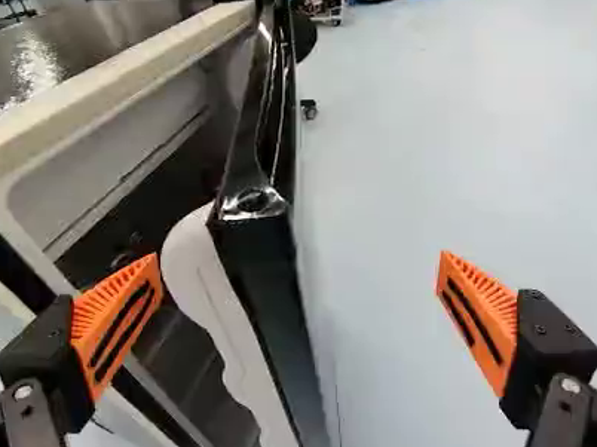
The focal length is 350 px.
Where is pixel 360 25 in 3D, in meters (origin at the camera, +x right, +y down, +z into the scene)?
(0.521, -1.673, 2.830)

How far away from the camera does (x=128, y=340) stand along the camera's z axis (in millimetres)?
159

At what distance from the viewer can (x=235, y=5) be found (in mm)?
446

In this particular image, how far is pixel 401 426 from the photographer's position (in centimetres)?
78.0

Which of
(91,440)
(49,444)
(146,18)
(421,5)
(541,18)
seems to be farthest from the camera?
(421,5)

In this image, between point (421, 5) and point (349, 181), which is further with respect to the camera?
point (421, 5)

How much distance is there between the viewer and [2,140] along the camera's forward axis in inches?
8.99

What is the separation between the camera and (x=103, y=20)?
45.5 cm

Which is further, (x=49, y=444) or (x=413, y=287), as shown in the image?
(x=413, y=287)

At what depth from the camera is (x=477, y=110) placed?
1684mm

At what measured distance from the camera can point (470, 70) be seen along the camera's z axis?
201.4 cm

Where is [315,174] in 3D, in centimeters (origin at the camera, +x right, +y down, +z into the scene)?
(6.9, -20.3, 143.6)

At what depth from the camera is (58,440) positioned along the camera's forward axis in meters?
0.098

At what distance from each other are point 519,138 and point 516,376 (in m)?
1.675

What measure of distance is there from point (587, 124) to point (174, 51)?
6.049ft

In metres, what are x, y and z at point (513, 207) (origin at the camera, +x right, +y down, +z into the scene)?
(0.739, -0.059, 1.214)

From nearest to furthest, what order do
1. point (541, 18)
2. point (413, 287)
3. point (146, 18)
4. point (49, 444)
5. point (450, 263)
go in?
1. point (49, 444)
2. point (450, 263)
3. point (146, 18)
4. point (413, 287)
5. point (541, 18)

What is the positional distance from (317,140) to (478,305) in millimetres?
1547

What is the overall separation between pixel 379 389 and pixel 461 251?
50.1 cm

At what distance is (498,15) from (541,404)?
3.425 m

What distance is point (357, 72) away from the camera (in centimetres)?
216.0

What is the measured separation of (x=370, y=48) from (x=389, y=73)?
0.474 metres

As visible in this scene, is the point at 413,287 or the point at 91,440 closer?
the point at 91,440
